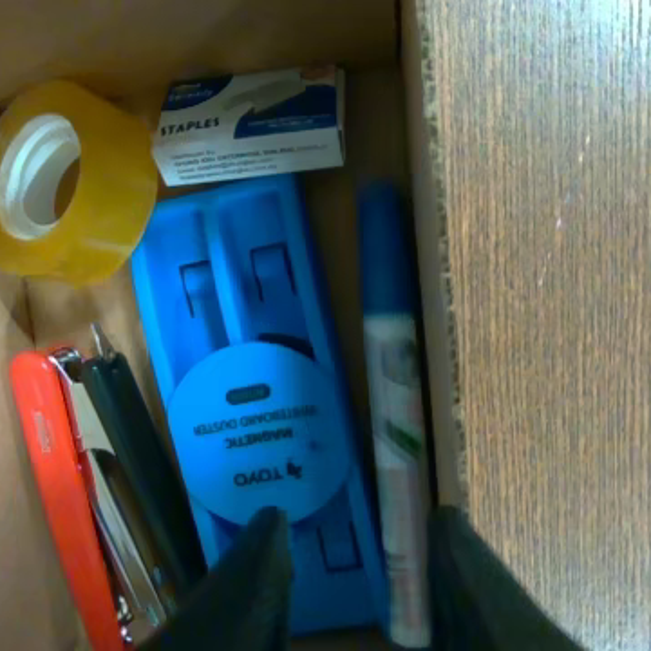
Going by the hand-eye camera, the hand must shift toward the blue cap near (389,243) up.
Distance from the claw tips to the round label near (257,415) is estimated at 0.078m.
The arm's lateral step to align the jaws with the blue cap near (389,243) is 0.008m to the right.
